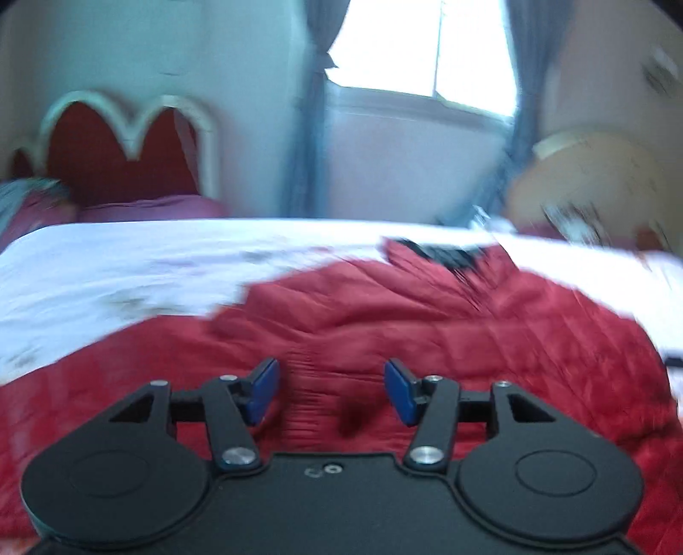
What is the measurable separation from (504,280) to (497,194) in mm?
1062

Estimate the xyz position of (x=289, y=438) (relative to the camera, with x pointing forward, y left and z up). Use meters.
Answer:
(0.173, 0.026, -0.088)

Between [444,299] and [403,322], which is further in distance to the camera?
[444,299]

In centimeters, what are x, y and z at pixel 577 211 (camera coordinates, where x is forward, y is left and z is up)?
(117.6, -117.6, 36.9)

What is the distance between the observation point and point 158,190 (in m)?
1.156

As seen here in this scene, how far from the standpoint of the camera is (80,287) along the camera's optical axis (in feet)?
0.974

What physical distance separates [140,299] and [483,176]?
1.388m

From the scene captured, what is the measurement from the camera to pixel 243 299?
28.0 centimetres

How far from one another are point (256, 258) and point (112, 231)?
278mm

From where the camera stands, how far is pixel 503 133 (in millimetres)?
1140

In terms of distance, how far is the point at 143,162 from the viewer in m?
1.088

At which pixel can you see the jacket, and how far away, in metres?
(384, 324), 0.260 metres

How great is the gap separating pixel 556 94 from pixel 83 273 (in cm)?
174.3

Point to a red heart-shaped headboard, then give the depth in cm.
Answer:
(124, 144), 103.8 cm

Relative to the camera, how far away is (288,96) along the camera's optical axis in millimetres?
1054

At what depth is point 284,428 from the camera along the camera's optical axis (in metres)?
0.178

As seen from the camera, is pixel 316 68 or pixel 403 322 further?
pixel 316 68

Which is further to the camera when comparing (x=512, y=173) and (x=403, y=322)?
(x=512, y=173)

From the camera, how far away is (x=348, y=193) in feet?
4.251
